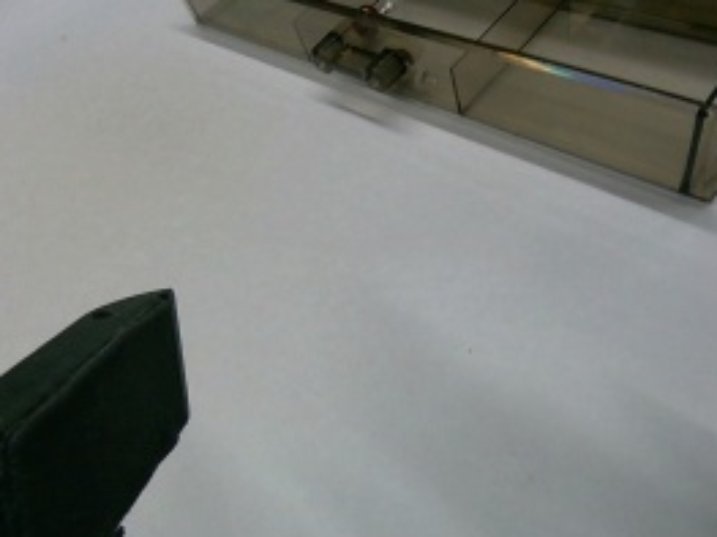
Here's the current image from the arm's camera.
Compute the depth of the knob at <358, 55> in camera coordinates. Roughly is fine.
19 cm
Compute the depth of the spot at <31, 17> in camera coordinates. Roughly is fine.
33 cm
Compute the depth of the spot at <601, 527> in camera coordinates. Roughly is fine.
11 cm
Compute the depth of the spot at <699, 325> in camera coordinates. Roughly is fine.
13 cm
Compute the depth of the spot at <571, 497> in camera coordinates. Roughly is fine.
11 cm
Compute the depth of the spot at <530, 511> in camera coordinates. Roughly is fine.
11 cm
